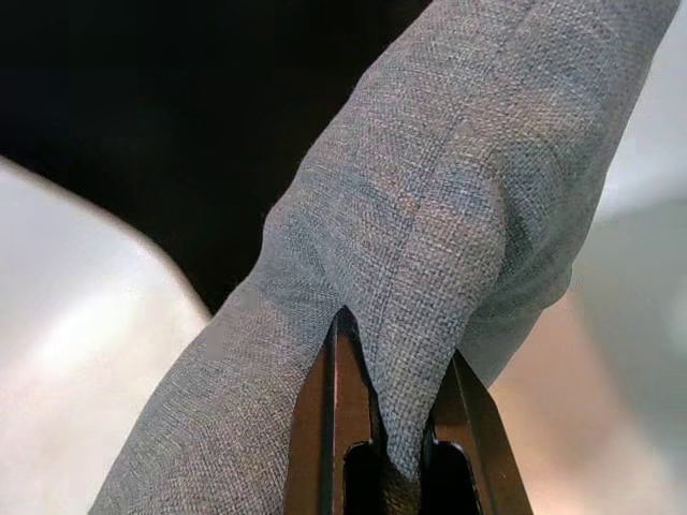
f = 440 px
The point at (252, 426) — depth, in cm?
9.6
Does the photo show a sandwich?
no
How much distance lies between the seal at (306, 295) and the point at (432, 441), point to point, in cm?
seal not found
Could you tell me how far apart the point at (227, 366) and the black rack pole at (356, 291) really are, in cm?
not in this picture
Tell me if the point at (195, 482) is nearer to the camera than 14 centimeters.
yes
